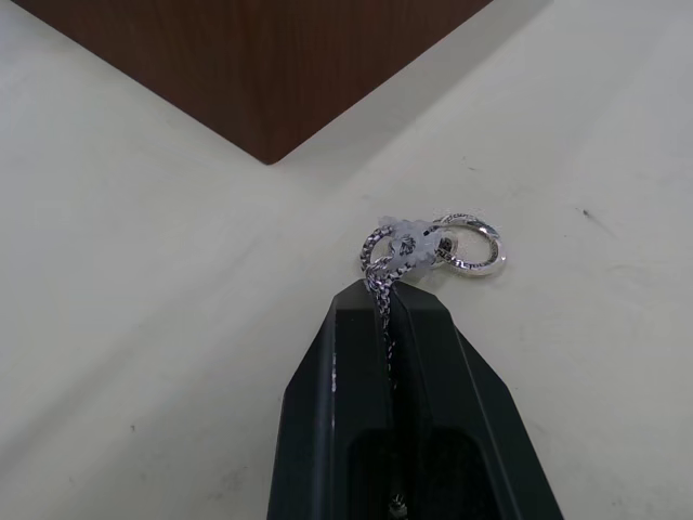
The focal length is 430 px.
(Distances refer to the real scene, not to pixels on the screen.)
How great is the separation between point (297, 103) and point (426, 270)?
6.3cm

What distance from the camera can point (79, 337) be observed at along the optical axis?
0.338 ft

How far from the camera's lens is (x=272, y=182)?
0.435 ft

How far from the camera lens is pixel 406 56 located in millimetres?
163

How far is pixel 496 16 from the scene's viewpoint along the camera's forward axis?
0.628 feet

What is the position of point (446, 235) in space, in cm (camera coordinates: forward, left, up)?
(12.0, -2.9, 0.6)

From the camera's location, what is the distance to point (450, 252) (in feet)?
0.372

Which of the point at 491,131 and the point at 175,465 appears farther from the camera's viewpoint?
the point at 491,131

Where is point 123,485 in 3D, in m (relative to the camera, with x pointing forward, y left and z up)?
(0.086, 0.045, -0.047)

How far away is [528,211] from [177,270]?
0.102 meters

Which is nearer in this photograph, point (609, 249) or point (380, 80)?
point (609, 249)

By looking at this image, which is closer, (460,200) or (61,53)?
(460,200)

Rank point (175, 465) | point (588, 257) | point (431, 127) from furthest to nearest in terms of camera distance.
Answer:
point (431, 127)
point (588, 257)
point (175, 465)

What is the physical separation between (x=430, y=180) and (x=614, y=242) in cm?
5.6

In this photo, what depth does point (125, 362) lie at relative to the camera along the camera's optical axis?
10.0 centimetres

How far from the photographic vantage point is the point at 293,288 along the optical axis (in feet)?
0.362

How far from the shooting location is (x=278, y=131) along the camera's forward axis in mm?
129

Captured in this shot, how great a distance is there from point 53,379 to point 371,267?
79 mm

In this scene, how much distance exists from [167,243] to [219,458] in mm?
60

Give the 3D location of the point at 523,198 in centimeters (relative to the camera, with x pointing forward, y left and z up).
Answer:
(12.8, -5.4, 1.8)

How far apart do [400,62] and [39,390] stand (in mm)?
154

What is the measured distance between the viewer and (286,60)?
4.42 inches

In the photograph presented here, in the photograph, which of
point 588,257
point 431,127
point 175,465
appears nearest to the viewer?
point 175,465
